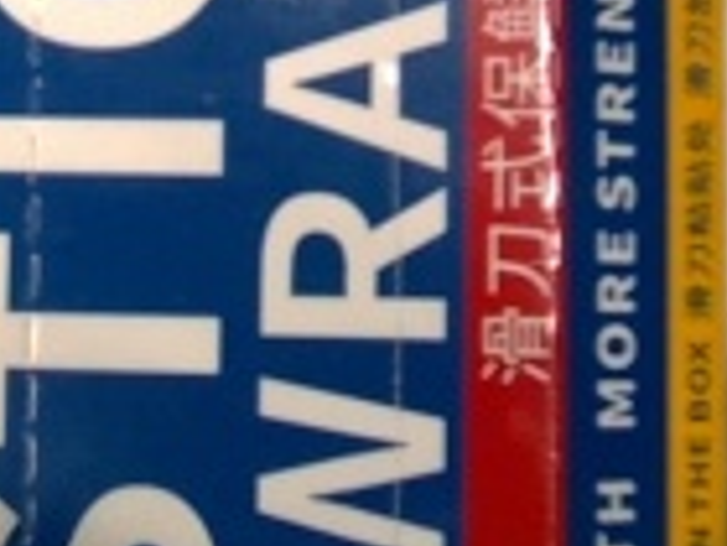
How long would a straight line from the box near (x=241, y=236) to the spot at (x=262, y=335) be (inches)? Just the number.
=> 0.2
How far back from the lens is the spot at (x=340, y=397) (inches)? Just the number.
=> 2.7
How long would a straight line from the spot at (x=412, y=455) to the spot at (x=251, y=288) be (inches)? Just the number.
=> 0.5
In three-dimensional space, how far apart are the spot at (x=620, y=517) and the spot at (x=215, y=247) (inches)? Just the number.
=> 1.1
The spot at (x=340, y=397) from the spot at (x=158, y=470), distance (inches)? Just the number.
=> 0.5
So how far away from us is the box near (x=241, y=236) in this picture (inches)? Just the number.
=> 2.6
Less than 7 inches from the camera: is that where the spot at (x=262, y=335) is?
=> yes
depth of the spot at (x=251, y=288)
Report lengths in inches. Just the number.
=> 2.6
